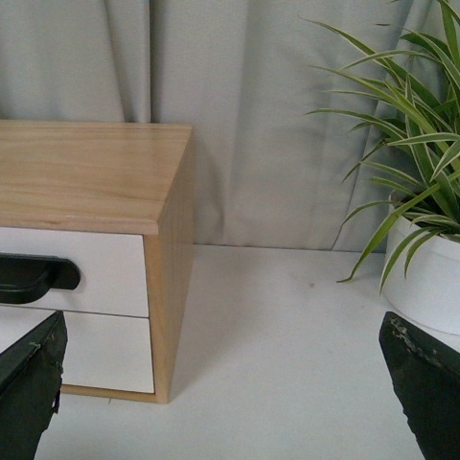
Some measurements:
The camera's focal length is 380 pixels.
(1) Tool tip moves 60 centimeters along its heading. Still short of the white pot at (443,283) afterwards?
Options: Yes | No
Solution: No
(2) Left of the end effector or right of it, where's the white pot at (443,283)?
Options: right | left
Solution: right
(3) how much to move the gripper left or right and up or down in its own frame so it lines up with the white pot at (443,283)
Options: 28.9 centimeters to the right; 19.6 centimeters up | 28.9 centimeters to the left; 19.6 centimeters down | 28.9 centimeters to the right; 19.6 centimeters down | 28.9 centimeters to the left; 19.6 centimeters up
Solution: 28.9 centimeters to the right; 19.6 centimeters down
